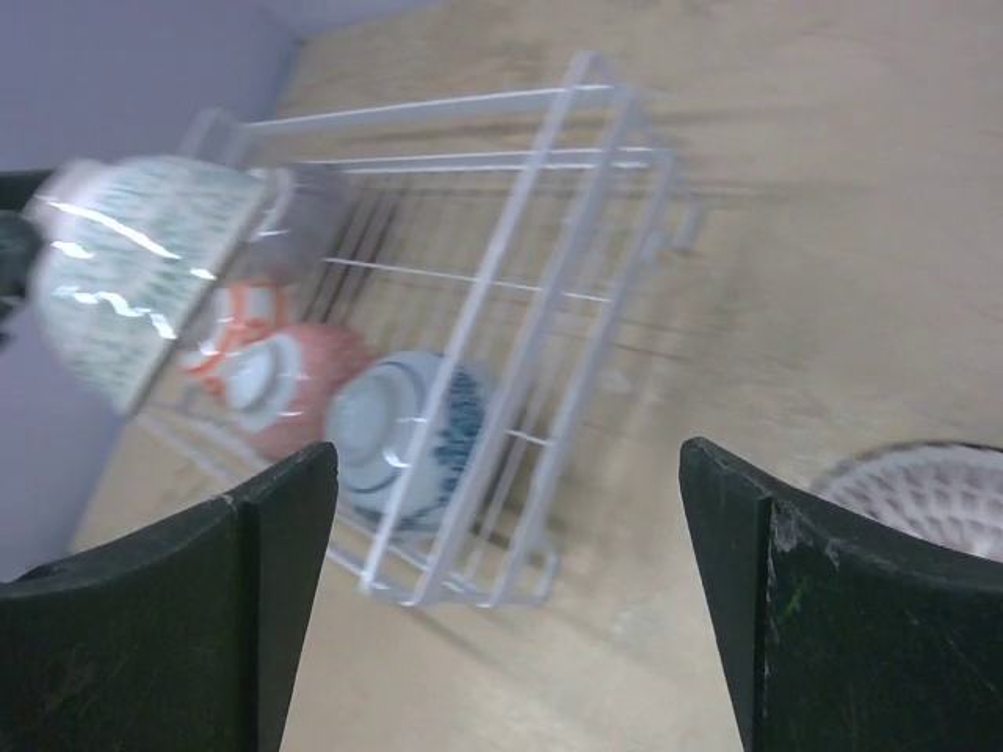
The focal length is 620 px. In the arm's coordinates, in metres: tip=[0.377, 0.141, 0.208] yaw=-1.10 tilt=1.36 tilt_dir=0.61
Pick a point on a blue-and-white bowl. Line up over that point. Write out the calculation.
Blue-and-white bowl: pixel (373, 414)
Spot straight below the gripper: (738, 554)
Gap right in the picture ≈ -0.155 m
Gap up in the picture ≈ 0.075 m
Picture right, in the arm's axes = (cos(yaw), sin(yaw)) = (cos(-1.10), sin(-1.10)) = (0.454, -0.891)
Picture up, in the arm's axes = (-sin(yaw), cos(yaw)) = (0.891, 0.454)
Move = gap right × picture right + gap up × picture up = -0.155 × (0.454, -0.891) + 0.075 × (0.891, 0.454) = (-0.004, 0.172) m
Goal = tip + move = (0.377, 0.141) + (-0.004, 0.172) = (0.373, 0.313) m
Length of the move = √((-0.004)² + 0.172²) = 0.172 m
Lined up already (within 0.02 m)? 0.172 ≥ 0.02, so no
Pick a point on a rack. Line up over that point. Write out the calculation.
Rack: pixel (461, 259)
Spot straight below the gripper: (738, 554)
Gap right in the picture ≈ -0.175 m
Gap up in the picture ≈ 0.242 m
Picture right, in the arm's axes = (cos(yaw), sin(yaw)) = (cos(-1.10), sin(-1.10)) = (0.454, -0.891)
Picture up, in the arm's axes = (-sin(yaw), cos(yaw)) = (0.891, 0.454)
Move = gap right × picture right + gap up × picture up = -0.175 × (0.454, -0.891) + 0.242 × (0.891, 0.454) = (0.136, 0.266) m
Goal = tip + move = (0.377, 0.141) + (0.136, 0.266) = (0.513, 0.407) m
Length of the move = √(0.136² + 0.266²) = 0.299 m
Lined up already (within 0.02 m)? 0.299 ≥ 0.02, so no
